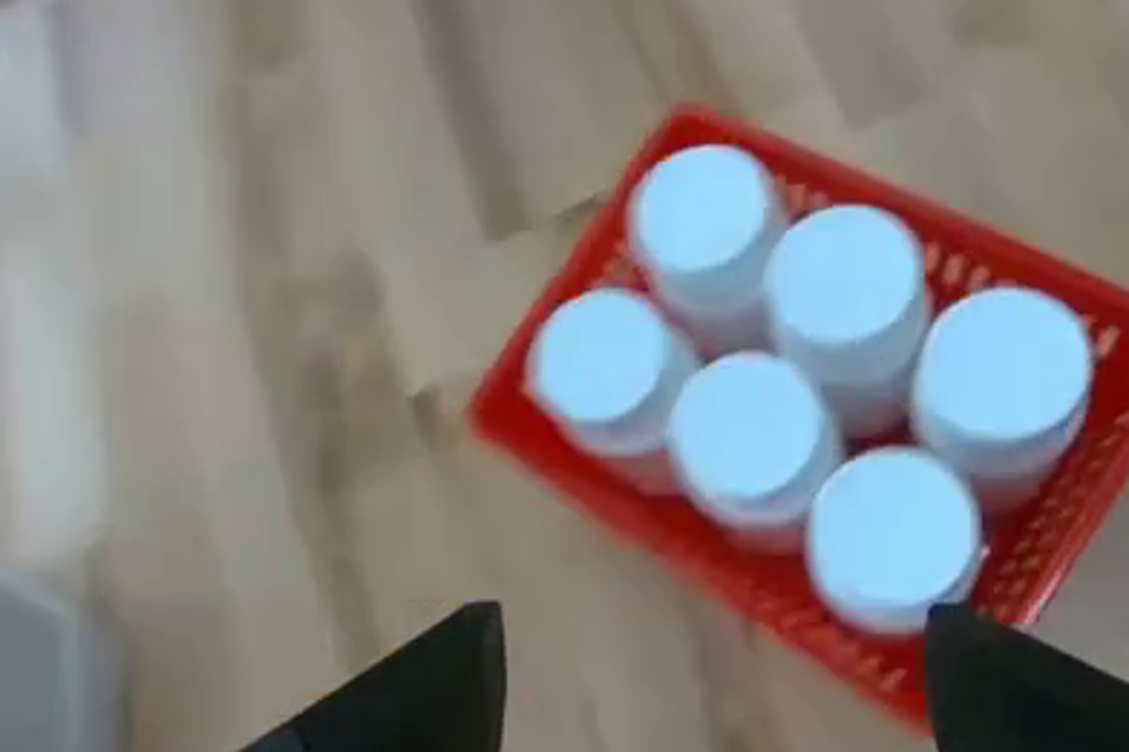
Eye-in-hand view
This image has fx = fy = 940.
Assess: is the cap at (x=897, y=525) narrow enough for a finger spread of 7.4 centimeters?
Yes
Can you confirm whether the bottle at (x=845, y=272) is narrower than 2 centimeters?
No
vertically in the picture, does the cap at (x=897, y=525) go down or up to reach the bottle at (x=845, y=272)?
Up
